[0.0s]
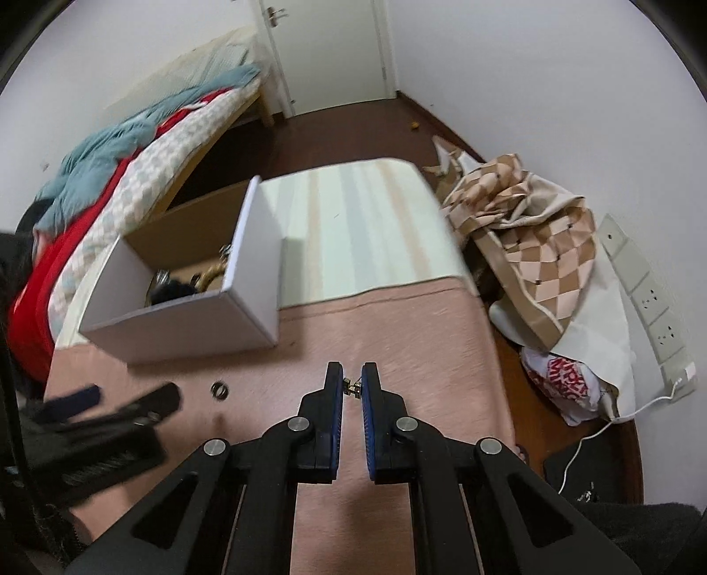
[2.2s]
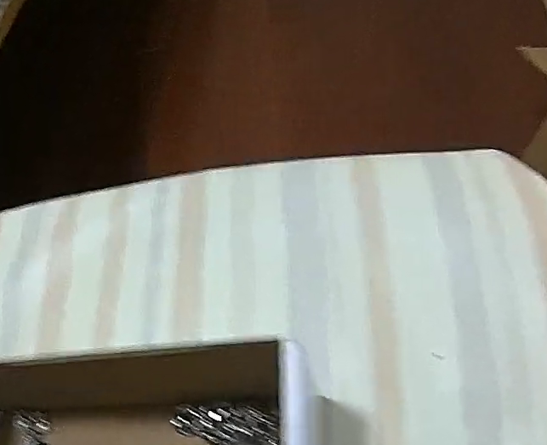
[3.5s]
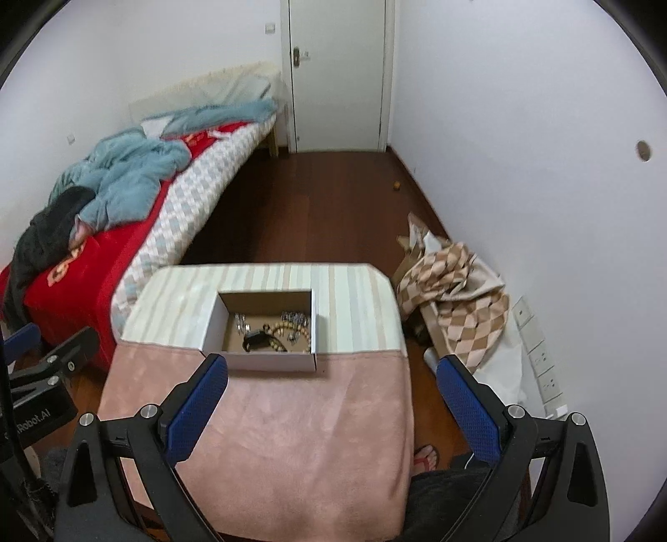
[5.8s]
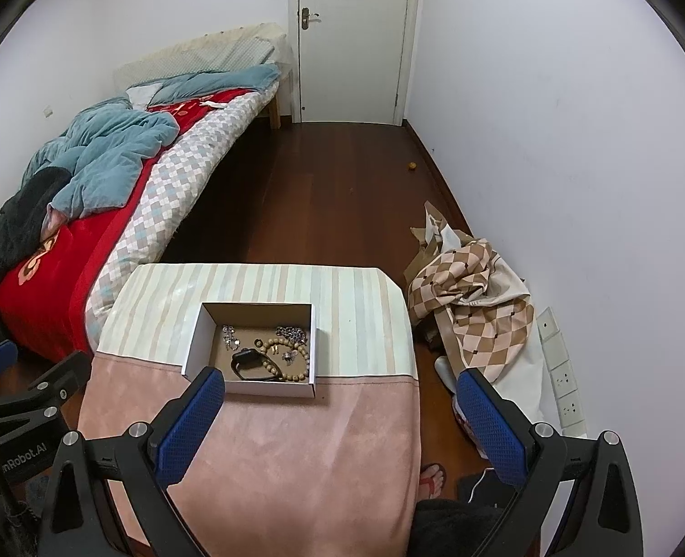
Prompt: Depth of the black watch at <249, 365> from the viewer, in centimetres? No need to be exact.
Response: approximately 40 cm

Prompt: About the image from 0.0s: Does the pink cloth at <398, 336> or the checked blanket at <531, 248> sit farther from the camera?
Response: the checked blanket

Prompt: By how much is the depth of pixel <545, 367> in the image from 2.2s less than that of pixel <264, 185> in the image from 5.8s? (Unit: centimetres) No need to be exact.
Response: 128 cm

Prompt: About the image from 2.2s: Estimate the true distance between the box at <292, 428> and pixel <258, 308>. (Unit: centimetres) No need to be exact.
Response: approximately 11 cm

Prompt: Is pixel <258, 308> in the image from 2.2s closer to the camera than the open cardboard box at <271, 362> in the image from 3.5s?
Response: yep

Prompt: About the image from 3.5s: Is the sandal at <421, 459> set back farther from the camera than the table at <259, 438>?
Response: yep

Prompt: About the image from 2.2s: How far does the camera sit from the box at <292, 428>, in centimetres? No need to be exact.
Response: approximately 15 cm

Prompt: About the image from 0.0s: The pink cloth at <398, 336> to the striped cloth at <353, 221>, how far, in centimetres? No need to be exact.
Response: approximately 12 cm

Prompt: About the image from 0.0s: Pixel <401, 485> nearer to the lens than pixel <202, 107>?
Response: yep

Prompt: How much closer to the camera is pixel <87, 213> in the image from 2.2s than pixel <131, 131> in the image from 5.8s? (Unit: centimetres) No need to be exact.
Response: 41 cm

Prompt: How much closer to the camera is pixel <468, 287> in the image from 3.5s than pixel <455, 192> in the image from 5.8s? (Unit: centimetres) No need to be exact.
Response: 56 cm

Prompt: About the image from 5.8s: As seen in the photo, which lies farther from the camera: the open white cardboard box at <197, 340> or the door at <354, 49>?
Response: the door

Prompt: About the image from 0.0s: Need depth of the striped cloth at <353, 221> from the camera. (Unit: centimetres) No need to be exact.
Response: approximately 25 cm

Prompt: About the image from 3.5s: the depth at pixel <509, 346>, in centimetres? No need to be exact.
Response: approximately 68 cm

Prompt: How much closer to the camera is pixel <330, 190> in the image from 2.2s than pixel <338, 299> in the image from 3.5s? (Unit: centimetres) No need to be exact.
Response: 23 cm

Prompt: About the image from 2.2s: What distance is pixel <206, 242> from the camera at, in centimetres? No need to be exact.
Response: approximately 28 cm

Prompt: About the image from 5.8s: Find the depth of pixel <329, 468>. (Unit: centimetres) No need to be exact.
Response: approximately 32 cm

